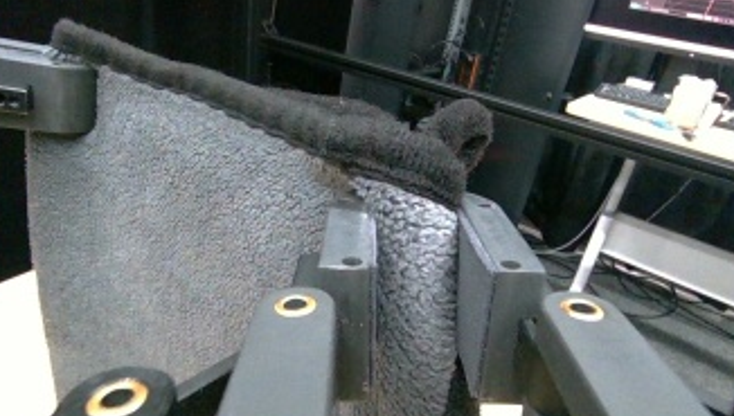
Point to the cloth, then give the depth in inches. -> (188, 216), 5.8 inches
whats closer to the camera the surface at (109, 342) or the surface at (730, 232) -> The surface at (109, 342).
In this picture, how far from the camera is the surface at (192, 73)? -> ~5.8 inches.
